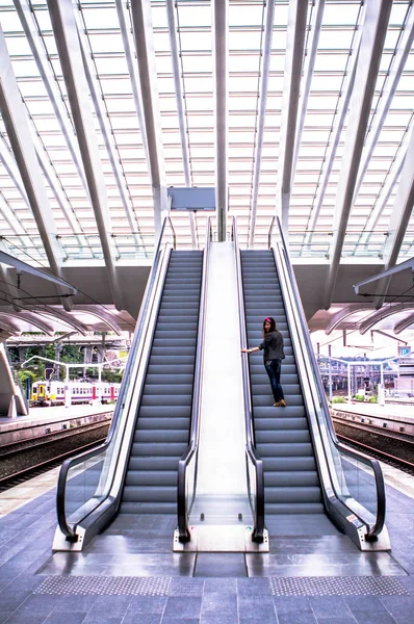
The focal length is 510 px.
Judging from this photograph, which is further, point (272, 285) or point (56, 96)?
point (56, 96)

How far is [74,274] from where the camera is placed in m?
16.8

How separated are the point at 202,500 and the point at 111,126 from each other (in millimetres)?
16331

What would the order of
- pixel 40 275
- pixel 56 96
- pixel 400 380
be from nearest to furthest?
pixel 40 275 < pixel 56 96 < pixel 400 380

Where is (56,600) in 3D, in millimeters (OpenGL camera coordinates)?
(-1206, -2316, -4121)

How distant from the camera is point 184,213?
77.8ft

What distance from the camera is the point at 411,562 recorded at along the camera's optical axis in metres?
4.89

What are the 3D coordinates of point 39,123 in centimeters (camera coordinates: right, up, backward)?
(-623, 700, -1905)

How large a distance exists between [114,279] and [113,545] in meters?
12.0

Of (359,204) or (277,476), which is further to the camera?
(359,204)

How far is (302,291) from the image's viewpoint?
17.6 metres

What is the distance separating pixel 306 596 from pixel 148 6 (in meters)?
14.5

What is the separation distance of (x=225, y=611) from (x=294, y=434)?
397 centimetres

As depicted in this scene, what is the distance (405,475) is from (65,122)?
16103mm

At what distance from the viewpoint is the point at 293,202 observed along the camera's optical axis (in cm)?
2325

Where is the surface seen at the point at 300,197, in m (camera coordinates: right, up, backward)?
(4.15, 5.12, -22.88)

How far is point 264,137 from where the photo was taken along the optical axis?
20.1 meters

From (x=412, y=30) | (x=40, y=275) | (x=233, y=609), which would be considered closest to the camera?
(x=233, y=609)

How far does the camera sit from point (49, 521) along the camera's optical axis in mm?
6445

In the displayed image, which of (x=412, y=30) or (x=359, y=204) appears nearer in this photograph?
(x=412, y=30)

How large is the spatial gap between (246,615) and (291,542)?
1680mm

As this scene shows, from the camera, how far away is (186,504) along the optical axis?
17.8 feet

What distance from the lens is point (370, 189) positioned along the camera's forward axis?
21.9 metres
